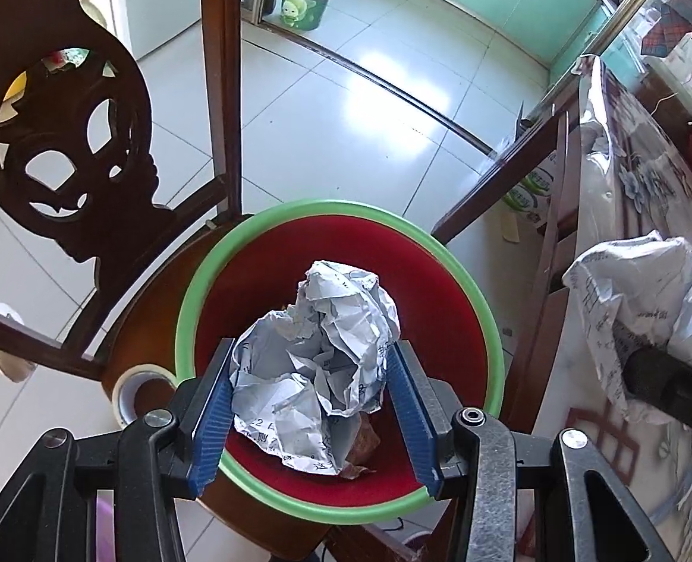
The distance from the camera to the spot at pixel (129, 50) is 99.2cm.
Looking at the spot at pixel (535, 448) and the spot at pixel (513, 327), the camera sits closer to the spot at pixel (535, 448).
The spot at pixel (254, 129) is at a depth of 110.8cm.
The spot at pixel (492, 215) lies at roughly 127.0cm from the camera.
